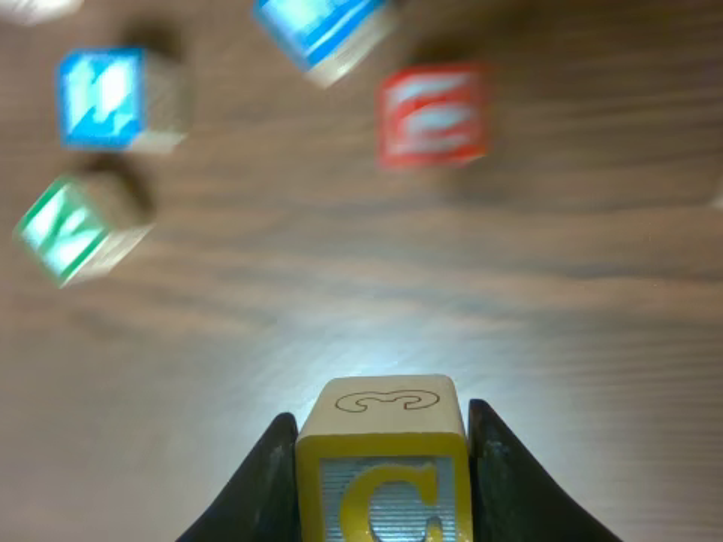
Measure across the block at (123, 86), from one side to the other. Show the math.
Actual size ≈ 3.5 cm
Edge pixels: (123, 48), (123, 149)
Apparent size = 149 - 48 = 101 px
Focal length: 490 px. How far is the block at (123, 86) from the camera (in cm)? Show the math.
Depth = focal length * actual size / apparent size = 490 * 3.5 / 101 = 17.0 cm
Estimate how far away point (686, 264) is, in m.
0.186
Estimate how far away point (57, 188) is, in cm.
18.7
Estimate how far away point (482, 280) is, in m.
0.199
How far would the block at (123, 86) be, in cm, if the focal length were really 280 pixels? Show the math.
Depth = focal length * actual size / apparent size = 280 * 3.5 / 101 = 9.7 cm
